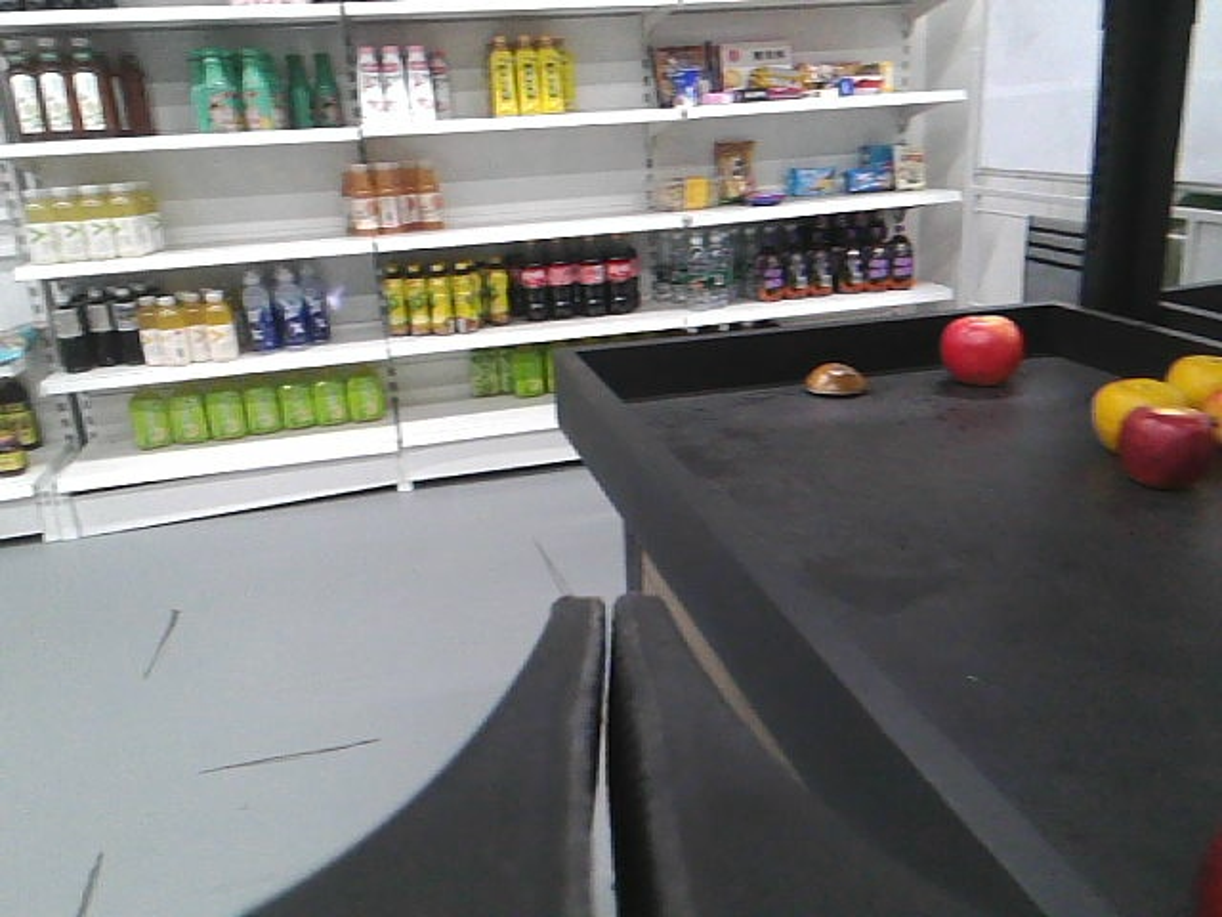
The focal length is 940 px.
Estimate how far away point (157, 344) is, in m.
2.562
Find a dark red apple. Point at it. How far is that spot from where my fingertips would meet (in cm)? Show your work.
Where the fingertips would meet: pixel (607, 664), depth ≈ 12.0 cm
Dark red apple: pixel (982, 344), depth ≈ 115.9 cm
Ahead = object depth - fingertip depth = 115.9 - 12.0 = 103.9 cm
Right of the fingertips ≈ 45.9 cm
Down from the fingertips ≈ -13.2 cm
Straight-line distance = sqrt(ahead^2 + right^2 + down^2) = sqrt(103.9^2 + 45.9^2 + (-13.2)^2) = 114.4 cm
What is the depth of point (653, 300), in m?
3.129
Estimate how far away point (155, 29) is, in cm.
254.1
